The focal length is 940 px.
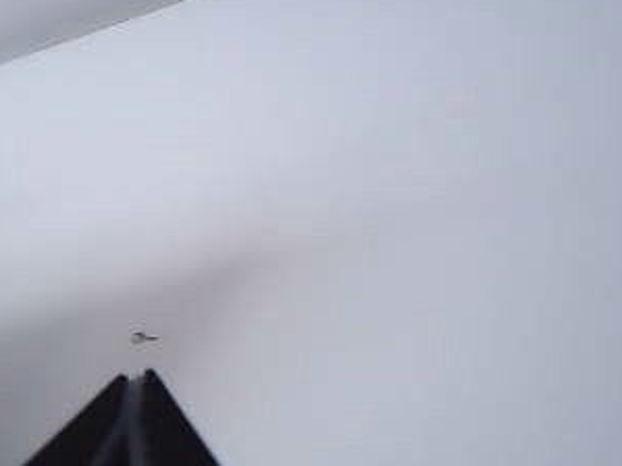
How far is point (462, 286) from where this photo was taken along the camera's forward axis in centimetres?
27.0

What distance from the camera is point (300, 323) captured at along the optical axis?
0.276 metres

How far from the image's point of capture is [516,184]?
0.301 m

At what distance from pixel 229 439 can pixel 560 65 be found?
0.616 feet

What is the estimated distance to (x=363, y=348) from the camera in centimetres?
26.1

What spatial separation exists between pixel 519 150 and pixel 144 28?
0.262 m

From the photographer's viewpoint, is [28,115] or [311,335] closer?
[311,335]

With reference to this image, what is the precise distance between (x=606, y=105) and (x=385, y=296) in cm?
10.5

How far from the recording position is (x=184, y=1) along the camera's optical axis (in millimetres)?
522

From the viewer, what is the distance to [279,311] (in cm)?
28.4

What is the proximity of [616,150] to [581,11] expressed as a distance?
0.098 metres

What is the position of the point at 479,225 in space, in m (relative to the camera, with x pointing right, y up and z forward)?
(0.050, 0.002, 0.290)

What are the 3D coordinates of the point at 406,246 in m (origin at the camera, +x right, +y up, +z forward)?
(0.029, -0.004, 0.291)

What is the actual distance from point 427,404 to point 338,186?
0.357ft

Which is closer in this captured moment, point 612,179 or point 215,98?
point 612,179

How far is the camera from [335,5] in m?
0.453

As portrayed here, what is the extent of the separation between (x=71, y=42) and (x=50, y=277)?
0.761 feet

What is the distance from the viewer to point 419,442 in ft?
0.755

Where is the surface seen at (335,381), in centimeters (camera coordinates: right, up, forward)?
(0.6, -3.9, 25.3)

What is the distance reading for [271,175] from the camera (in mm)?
347

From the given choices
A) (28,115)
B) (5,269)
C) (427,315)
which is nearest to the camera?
(427,315)

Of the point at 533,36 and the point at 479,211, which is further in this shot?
the point at 533,36

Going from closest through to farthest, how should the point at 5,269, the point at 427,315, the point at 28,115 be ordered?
the point at 427,315, the point at 5,269, the point at 28,115
